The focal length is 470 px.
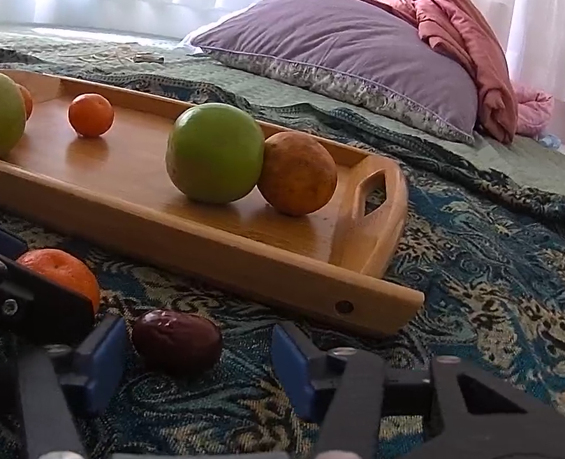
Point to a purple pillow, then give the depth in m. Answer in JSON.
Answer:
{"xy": [341, 55], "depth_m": 0.942}

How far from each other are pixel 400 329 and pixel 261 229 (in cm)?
9.8

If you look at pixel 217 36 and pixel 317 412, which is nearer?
pixel 317 412

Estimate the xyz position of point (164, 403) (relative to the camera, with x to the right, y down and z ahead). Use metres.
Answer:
(-0.036, 0.055, 0.140)

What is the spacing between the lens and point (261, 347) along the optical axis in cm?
18.1

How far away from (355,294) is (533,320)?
0.131m

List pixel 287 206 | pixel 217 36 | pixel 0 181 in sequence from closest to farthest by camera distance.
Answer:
1. pixel 0 181
2. pixel 287 206
3. pixel 217 36

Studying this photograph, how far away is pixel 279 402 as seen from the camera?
15.6 centimetres

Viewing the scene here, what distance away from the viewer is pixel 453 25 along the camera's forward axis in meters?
1.041

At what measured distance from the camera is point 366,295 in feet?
0.645

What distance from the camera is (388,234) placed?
23.7 cm

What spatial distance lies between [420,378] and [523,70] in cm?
177.8

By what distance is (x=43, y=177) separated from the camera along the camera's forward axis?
21.3 centimetres

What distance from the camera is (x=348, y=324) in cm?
20.4

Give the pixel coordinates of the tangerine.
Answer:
[60,275]

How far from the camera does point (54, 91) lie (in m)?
0.434

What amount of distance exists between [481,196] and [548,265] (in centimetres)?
15.9

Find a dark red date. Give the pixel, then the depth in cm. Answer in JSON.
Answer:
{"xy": [177, 340], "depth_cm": 14.9}

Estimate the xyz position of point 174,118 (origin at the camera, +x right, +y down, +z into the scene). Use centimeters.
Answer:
(-10.3, -10.7, 44.2)

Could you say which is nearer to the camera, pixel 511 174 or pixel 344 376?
pixel 344 376
